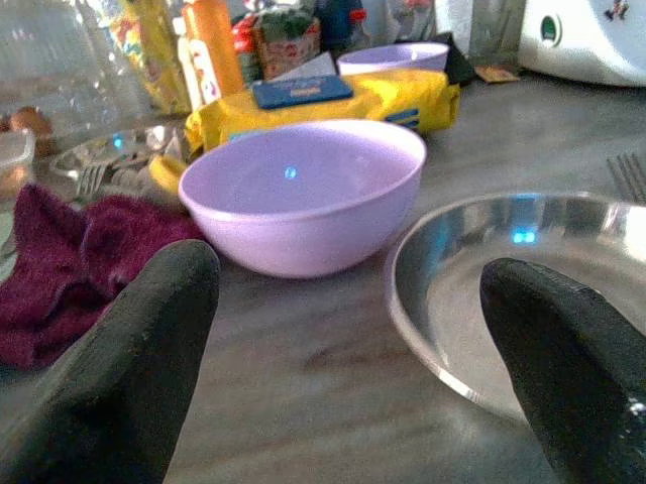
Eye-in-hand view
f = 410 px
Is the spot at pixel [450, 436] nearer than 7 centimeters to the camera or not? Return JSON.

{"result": false}

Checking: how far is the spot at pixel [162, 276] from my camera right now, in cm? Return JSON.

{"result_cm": 7.9}

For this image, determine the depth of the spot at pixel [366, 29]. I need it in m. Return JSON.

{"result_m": 0.564}

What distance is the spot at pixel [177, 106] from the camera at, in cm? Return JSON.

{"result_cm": 57.6}

